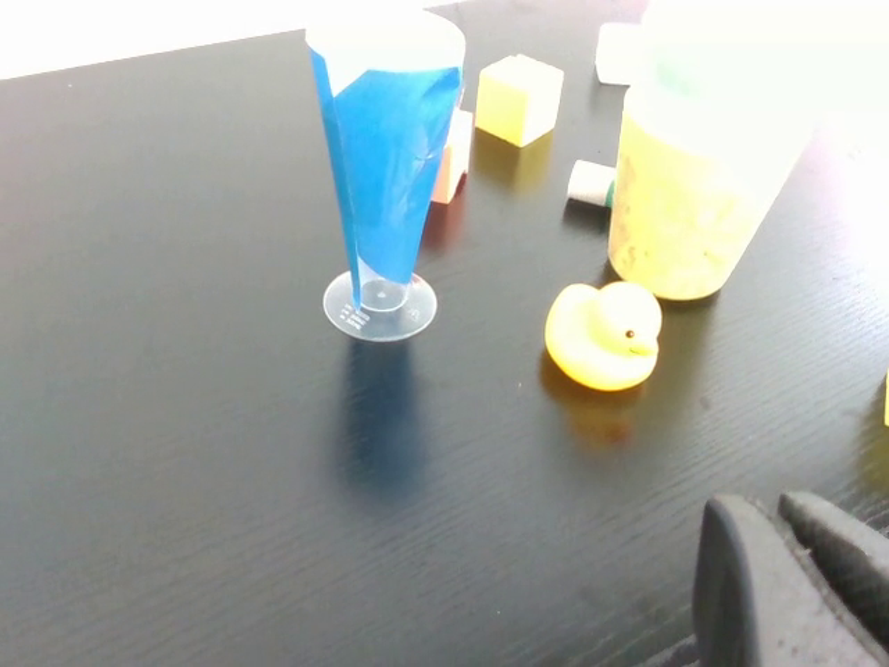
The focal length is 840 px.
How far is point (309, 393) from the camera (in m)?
0.35
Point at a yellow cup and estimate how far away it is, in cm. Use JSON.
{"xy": [695, 209], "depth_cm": 38.0}
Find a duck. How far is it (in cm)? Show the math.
Position in the image: (604, 335)
Opposite edges: (545, 329), (657, 341)
Size in the image = sqrt((657 - 545)^2 + (341 - 329)^2) = 113 px
Actual size: about 4.9 cm
Depth = focal length * actual size / size in the image = 840 * 4.9 / 113 = 36.4 cm
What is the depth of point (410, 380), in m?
0.36
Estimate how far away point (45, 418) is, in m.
0.33
